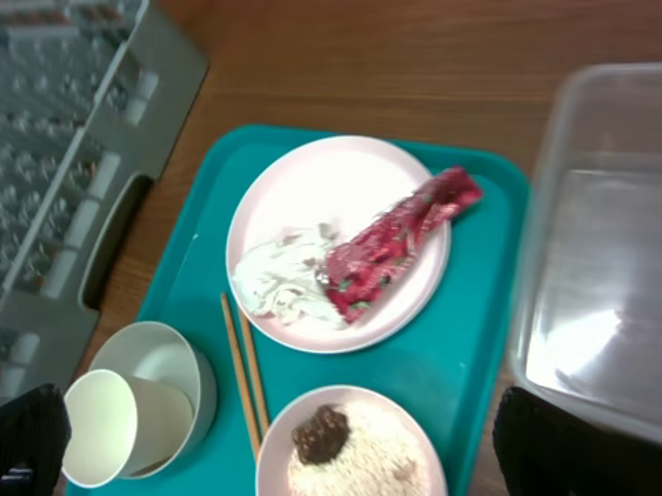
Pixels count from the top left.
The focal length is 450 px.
Q: Measure how far the white cup located at (131, 412) sits above or below the gripper's centerline in the wrist view. Roughly is fine. Reply in plain English.
A: The up/down offset of the white cup located at (131, 412) from the tool axis, in the gripper's own frame, is 159 mm down.
Q: How far should I advance the hand so its fingertips are level with the small dish located at (146, 352)? Roughly is fine. Reply in plain English.
A: The axial distance from the jaws to the small dish located at (146, 352) is 259 mm.
Q: lateral offset of the white cup located at (131, 412) from the gripper fingers? Roughly is fine. Reply in plain English.
A: The horizontal offset in the image from the tool tip to the white cup located at (131, 412) is 101 mm to the left.
